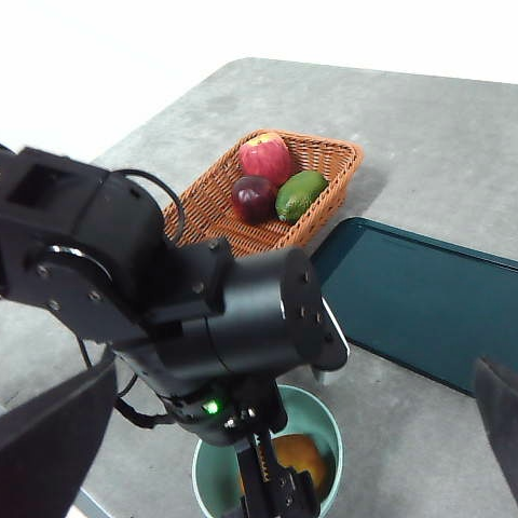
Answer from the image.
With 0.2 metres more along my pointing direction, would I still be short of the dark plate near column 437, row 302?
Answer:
yes
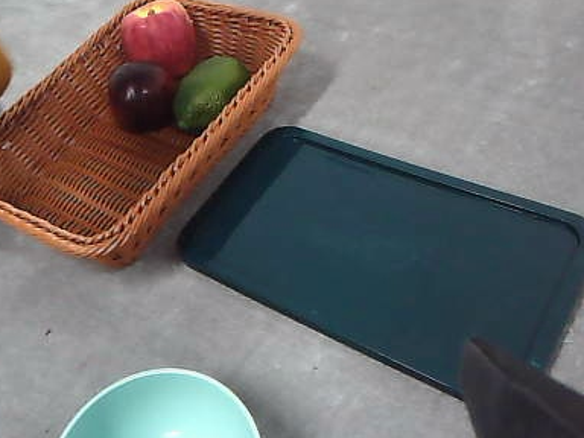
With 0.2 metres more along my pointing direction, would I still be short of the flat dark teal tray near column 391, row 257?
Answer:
yes
